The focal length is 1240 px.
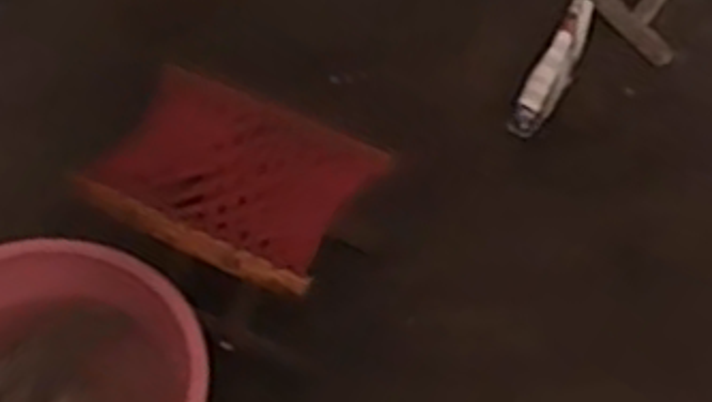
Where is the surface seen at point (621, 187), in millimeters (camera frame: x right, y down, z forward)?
(356, -19, 1654)

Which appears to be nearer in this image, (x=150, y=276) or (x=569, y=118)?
(x=150, y=276)

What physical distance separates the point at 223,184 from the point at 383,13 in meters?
0.507

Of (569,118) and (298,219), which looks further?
(569,118)

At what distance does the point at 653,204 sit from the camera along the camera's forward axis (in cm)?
164.5

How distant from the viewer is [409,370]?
149.3cm

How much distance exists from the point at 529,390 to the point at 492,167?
332mm

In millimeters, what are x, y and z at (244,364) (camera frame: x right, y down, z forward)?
(-134, 198, 1514)

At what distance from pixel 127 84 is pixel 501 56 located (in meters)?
0.530

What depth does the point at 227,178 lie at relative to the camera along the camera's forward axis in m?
1.435

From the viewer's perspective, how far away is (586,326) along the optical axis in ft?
4.929

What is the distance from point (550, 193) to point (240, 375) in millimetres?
470

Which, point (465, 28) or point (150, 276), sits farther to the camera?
point (465, 28)

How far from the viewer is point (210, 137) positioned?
4.784 feet

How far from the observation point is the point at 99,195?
4.581ft

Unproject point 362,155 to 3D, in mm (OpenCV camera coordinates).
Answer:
(8, -52, 1408)

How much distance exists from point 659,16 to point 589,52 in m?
0.121

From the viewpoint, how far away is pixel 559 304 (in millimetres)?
1521

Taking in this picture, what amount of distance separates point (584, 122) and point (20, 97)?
774mm

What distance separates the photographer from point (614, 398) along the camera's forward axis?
144.0 centimetres

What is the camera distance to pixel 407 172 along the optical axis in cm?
163.5
